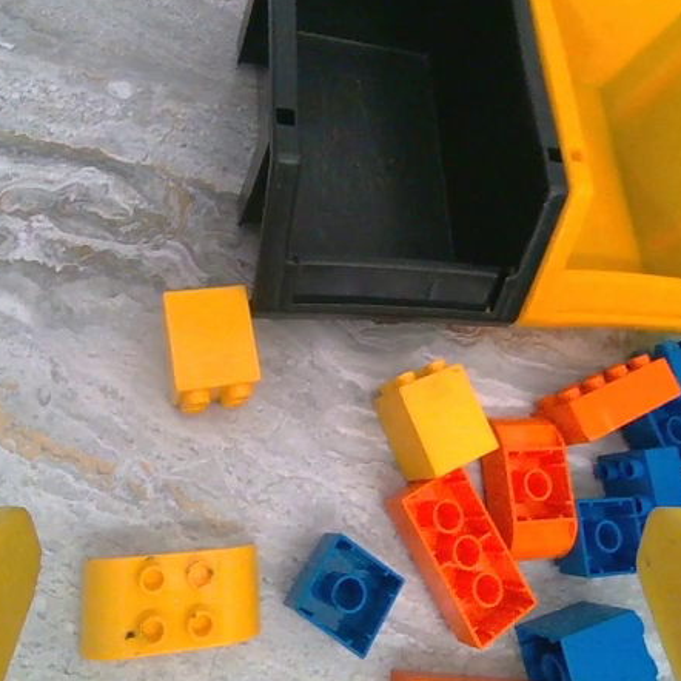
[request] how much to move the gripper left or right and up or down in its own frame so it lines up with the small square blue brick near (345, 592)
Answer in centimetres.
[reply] 0.4 centimetres right, 12.1 centimetres down
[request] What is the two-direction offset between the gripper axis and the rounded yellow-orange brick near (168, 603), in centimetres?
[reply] 5.7 centimetres left, 10.6 centimetres down
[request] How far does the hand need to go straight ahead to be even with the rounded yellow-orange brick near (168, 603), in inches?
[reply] about 2.9 inches
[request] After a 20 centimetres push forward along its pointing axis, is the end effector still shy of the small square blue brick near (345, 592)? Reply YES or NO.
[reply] NO
